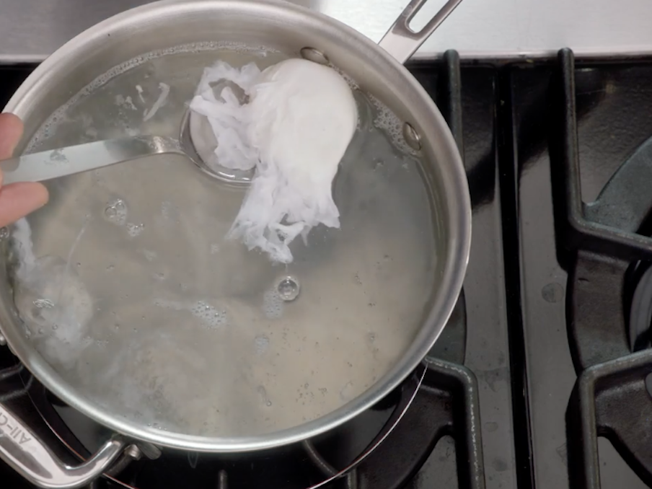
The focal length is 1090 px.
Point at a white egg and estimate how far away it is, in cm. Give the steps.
Location: (280, 146)
Edge pixels: (275, 64), (289, 261)
Size in the image = sqrt((289 - 275)^2 + (261 - 64)^2) = 197 px
Real size: about 9.5 cm
Distance = focal length * real size / size in the image = 1090 * 9.5 / 197 = 52.6 cm
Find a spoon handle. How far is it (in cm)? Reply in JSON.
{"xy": [71, 159], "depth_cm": 50.5}
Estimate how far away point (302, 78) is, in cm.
52.3
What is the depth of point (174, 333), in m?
0.519
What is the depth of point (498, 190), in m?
0.551
